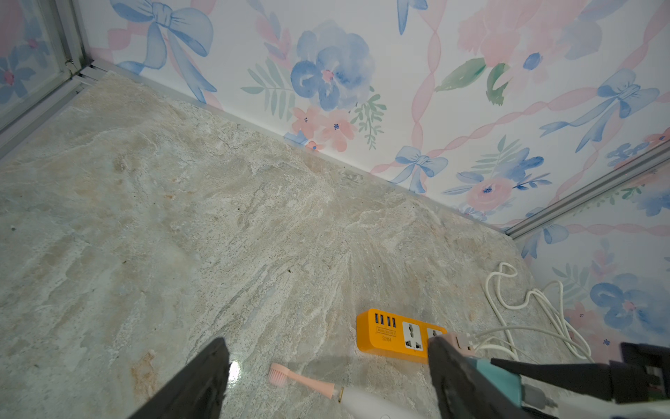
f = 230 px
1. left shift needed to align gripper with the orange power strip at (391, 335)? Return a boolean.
False
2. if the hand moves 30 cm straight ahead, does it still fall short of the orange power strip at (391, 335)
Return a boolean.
False
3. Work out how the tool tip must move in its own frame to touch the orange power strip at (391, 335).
Right by 8.7 cm, down by 20.8 cm, forward by 16.2 cm
